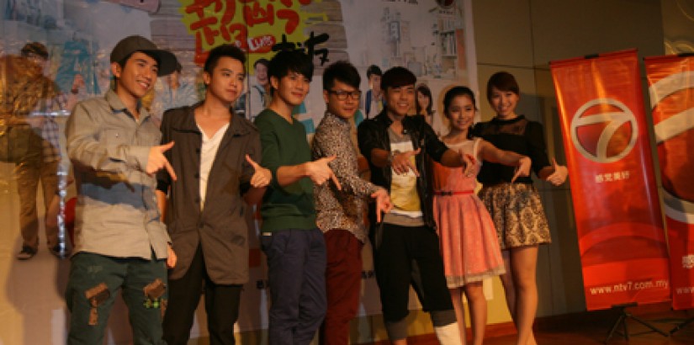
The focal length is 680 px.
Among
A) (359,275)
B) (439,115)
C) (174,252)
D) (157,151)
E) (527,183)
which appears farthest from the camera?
(439,115)

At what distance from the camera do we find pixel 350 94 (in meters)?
3.21

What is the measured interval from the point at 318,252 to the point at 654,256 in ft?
8.53

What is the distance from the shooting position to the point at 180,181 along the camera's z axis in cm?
273

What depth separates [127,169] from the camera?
2289 millimetres

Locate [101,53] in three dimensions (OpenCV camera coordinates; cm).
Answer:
(-128, -62, 351)

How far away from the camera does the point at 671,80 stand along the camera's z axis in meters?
4.63

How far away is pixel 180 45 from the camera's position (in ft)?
12.2

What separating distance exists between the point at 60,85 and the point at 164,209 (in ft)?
3.47

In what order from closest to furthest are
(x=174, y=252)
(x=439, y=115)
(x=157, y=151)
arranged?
(x=157, y=151), (x=174, y=252), (x=439, y=115)

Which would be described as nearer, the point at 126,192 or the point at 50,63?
the point at 126,192

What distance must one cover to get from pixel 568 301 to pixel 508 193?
5.84 ft

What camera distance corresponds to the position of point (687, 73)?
15.2 feet

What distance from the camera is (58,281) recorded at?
3.31m

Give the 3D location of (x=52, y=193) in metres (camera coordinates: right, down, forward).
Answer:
(-1.45, 0.11, 3.32)

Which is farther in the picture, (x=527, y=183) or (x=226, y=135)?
(x=527, y=183)

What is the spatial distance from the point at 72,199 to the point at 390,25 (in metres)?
2.24

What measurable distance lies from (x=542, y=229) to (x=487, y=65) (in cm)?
157

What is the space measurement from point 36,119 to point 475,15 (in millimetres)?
2980

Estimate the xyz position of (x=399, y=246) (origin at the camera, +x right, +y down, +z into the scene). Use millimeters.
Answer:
(253, 355, 3219)

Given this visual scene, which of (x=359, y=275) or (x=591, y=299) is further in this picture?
(x=591, y=299)

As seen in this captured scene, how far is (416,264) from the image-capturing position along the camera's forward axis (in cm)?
327

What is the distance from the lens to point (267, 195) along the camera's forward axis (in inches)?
115
